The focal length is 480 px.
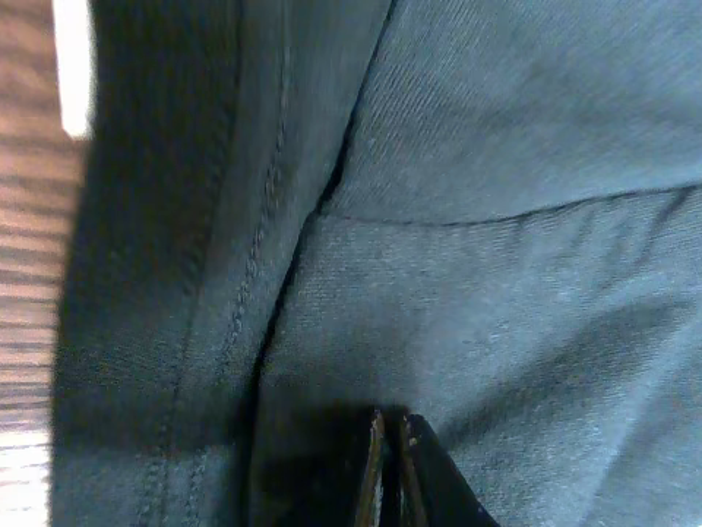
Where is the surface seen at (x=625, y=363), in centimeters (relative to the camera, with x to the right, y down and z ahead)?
(6.3, 2.3, 10.4)

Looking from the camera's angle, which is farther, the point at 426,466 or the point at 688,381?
the point at 688,381

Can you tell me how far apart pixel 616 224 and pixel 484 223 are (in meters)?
0.03

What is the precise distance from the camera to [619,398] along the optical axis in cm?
10.6

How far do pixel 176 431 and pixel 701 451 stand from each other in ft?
0.42

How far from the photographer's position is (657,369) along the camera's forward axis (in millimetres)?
108

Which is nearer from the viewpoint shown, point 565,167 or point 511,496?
point 565,167

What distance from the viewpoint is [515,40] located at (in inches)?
3.02

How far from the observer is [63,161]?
0.232 feet

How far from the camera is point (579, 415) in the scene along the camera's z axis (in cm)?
10.5

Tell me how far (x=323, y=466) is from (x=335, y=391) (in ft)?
0.06

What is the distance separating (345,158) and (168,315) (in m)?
0.04

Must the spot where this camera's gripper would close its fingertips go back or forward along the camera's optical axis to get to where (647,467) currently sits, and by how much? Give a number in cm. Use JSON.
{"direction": "forward", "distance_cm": 2.2}

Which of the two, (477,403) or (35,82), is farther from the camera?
(477,403)

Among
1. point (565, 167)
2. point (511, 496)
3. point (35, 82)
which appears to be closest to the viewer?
point (35, 82)

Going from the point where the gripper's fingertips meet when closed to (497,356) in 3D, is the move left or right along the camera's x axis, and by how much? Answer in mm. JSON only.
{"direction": "right", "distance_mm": 24}

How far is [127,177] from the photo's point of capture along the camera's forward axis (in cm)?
7.3

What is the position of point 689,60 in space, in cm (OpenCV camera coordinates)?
(6.4, -3.8, 8.3)

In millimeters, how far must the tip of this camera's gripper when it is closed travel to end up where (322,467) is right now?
16

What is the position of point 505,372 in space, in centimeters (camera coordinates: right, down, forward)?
(3.4, 2.4, 10.1)

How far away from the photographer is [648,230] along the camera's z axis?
9.7cm

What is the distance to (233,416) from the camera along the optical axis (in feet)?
0.30

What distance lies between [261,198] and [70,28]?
33 mm

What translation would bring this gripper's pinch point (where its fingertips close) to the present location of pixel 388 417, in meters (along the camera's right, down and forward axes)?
(0.000, -0.002, 0.003)

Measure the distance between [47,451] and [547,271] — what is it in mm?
98

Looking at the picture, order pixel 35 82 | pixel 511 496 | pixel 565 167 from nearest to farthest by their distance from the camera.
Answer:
pixel 35 82, pixel 565 167, pixel 511 496

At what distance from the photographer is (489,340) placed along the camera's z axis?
97mm
